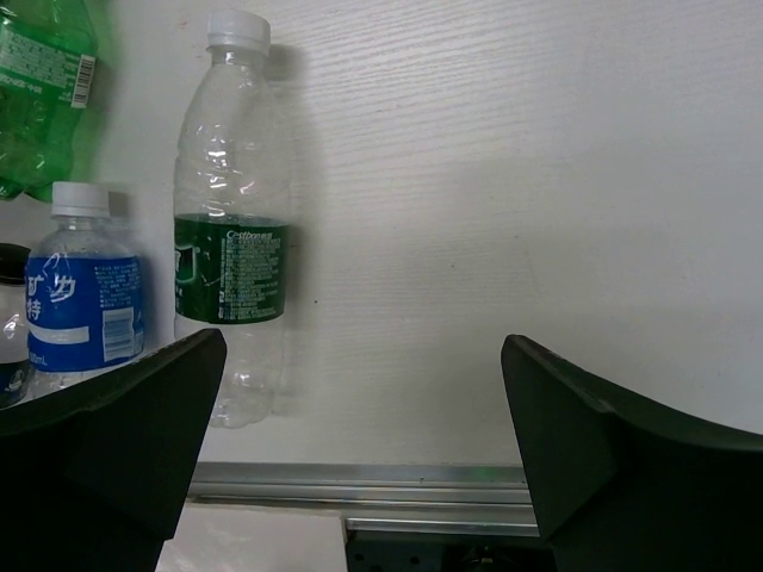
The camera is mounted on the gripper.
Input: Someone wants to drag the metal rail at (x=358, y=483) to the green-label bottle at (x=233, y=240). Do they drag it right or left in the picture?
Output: left
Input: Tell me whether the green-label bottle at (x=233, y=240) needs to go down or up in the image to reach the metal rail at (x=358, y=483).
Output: down
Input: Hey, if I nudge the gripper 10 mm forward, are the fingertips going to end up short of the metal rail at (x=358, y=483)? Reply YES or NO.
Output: YES
